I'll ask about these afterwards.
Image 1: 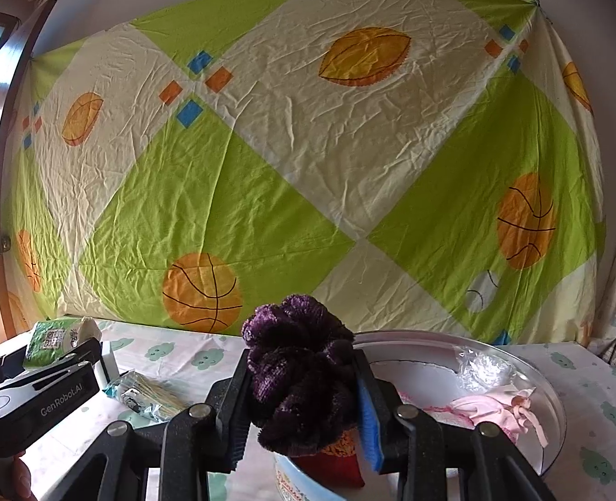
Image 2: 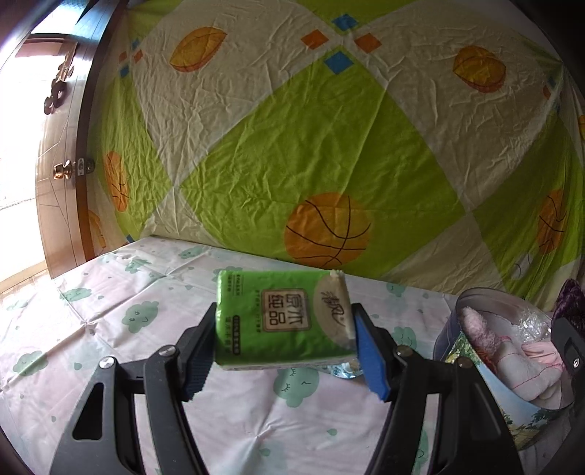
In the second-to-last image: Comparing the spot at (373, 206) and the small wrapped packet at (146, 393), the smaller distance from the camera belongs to the small wrapped packet at (146, 393).
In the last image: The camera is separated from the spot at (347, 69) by 260 mm.
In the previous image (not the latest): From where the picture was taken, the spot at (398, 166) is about 371 mm away.
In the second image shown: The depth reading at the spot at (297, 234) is 386 mm.
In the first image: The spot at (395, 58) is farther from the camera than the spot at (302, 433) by 271 mm.
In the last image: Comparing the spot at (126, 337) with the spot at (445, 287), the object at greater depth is the spot at (445, 287).
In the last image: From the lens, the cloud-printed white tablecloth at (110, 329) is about 201 mm away.
